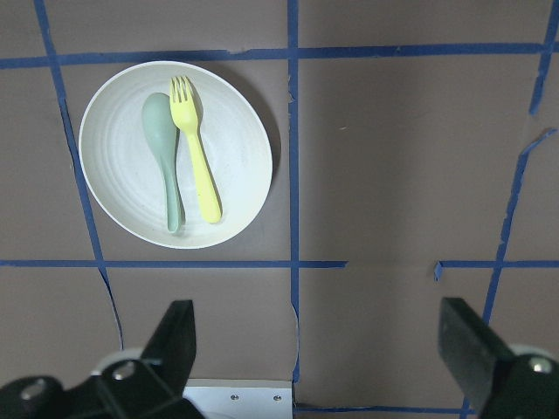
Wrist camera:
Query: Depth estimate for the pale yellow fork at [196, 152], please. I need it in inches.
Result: 17 in.
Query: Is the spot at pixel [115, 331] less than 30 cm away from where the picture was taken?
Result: Nope.
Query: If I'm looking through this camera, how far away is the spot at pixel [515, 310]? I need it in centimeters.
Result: 51 cm.
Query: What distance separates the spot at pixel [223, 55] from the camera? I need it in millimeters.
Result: 400 mm.
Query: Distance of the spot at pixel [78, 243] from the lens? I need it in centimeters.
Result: 50 cm.
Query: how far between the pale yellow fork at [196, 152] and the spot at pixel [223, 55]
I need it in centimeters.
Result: 10 cm.
